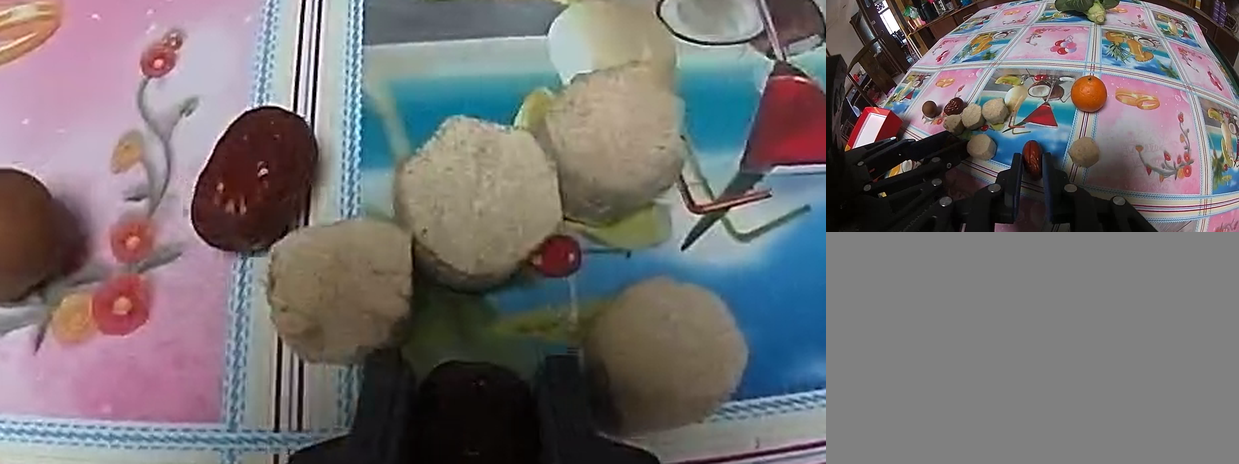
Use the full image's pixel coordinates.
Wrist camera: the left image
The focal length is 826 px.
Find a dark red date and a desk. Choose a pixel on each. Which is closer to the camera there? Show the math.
Dark red date: pixel (254, 180), depth ≈ 13.6 cm
Desk: pixel (55, 11), depth ≈ 17.7 cm
Depths: 13.6 < 17.7
Answer: dark red date
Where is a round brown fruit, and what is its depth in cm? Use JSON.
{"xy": [0, 231], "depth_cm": 12.2}
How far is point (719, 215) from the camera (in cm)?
14.9
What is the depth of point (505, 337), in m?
0.14
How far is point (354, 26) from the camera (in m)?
0.17
